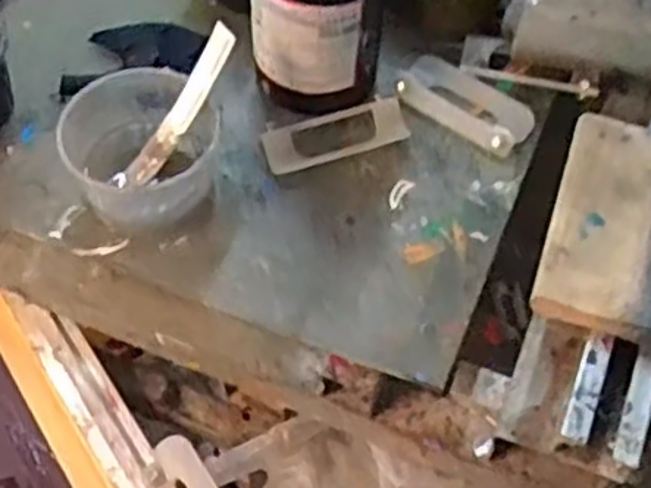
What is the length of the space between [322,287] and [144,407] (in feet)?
0.624

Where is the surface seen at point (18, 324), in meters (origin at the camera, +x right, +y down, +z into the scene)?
(-0.247, 0.065, 0.735)

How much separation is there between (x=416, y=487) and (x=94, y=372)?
0.264 m

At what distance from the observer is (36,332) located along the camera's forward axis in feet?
2.398

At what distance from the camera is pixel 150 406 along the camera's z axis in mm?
742

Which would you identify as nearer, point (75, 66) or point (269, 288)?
point (269, 288)

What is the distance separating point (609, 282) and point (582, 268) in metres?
0.020

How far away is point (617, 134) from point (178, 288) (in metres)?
0.347

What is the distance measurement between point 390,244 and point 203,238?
14.1 centimetres

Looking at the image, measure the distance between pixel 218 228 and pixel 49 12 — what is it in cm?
25.6

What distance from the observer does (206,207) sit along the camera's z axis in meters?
0.703

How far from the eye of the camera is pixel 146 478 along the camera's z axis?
0.679m

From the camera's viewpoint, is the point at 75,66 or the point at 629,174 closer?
the point at 629,174

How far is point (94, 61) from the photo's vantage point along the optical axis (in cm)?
78.0

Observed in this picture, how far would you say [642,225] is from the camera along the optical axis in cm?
64.1

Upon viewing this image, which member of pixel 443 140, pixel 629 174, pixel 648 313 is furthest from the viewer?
pixel 443 140

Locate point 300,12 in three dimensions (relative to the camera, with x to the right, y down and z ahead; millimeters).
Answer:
(-18, -165, 655)

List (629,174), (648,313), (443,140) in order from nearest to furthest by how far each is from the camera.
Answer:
(648,313), (629,174), (443,140)

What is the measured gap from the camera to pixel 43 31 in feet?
2.545

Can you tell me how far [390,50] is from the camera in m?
0.770

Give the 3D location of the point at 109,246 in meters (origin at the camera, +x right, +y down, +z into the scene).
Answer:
(-0.159, 0.002, 0.674)

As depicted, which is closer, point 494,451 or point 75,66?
point 494,451

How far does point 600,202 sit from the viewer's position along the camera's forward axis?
65.0 cm
